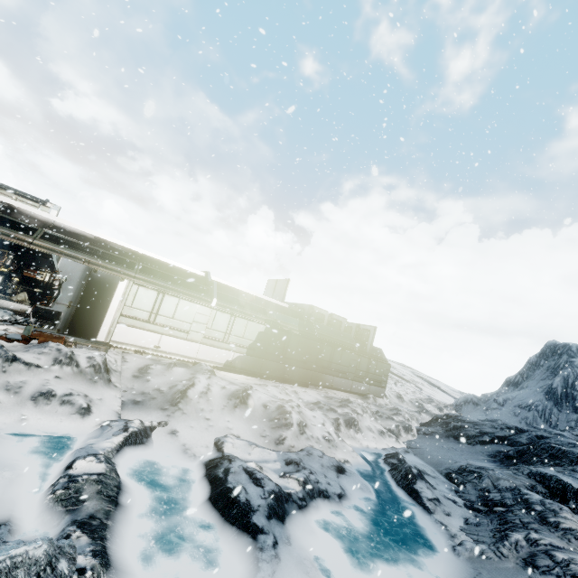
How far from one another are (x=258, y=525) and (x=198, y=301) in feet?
33.8

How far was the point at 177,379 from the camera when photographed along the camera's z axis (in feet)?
34.1

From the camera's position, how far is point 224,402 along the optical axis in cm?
1014

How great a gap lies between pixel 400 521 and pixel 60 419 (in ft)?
29.0

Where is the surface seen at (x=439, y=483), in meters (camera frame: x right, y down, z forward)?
(5.41, 7.00, 10.39)

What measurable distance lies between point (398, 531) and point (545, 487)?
20.1ft

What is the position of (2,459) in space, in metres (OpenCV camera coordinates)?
(-5.07, 3.01, 5.11)

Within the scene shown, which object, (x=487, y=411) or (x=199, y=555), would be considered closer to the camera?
(x=199, y=555)

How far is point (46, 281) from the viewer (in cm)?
1711

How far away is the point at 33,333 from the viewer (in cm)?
980

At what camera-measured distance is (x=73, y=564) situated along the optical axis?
3383mm

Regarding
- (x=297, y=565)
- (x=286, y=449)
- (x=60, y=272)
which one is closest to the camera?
(x=297, y=565)

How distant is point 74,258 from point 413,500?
14385 millimetres

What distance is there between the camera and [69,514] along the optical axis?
4.23m

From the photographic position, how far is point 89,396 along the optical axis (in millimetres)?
7852

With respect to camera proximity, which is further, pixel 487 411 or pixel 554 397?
pixel 487 411

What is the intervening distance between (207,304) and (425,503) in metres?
11.0

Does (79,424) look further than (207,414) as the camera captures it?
No

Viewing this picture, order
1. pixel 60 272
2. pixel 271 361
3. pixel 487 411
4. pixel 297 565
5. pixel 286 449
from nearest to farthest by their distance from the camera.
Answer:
pixel 297 565
pixel 286 449
pixel 60 272
pixel 271 361
pixel 487 411

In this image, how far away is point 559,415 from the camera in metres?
24.3

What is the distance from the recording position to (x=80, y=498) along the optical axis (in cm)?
448

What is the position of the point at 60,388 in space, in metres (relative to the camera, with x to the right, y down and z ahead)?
(-5.86, 2.57, 7.43)

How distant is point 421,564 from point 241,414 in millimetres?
6074
